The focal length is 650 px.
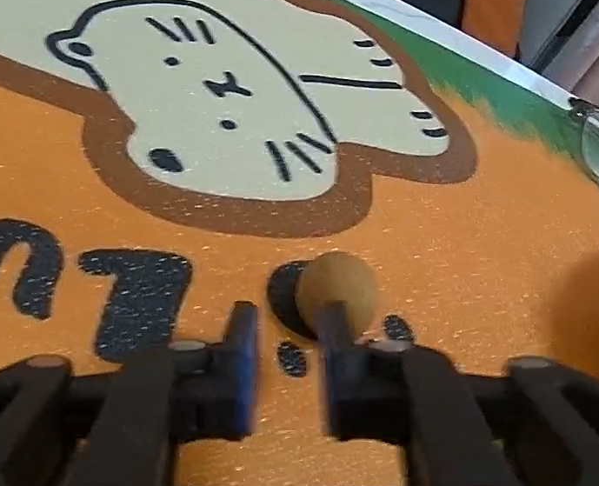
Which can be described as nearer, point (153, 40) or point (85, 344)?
point (85, 344)

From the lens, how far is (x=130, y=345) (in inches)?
6.84

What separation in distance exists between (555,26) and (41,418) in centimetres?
68.6

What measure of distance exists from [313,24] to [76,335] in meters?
0.212

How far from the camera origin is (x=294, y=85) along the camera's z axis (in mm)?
277

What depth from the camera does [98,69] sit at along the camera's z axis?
0.756ft

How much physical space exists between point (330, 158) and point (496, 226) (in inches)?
3.28

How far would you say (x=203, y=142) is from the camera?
0.232 meters

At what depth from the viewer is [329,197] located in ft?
0.801

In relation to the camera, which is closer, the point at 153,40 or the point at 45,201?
the point at 45,201

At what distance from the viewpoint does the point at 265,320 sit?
199mm

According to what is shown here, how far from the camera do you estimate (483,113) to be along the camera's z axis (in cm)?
33.6

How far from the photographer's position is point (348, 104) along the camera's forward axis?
0.939 feet

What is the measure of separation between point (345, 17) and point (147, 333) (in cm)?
22.4

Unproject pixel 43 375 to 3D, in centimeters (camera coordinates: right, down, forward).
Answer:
(-3.9, 2.1, 9.3)

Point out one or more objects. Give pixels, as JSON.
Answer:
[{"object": "small round brown fruit", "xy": [335, 284]}]

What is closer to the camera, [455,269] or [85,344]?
[85,344]

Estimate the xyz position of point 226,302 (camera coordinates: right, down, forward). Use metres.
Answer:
(-0.022, 0.018, 0.197)
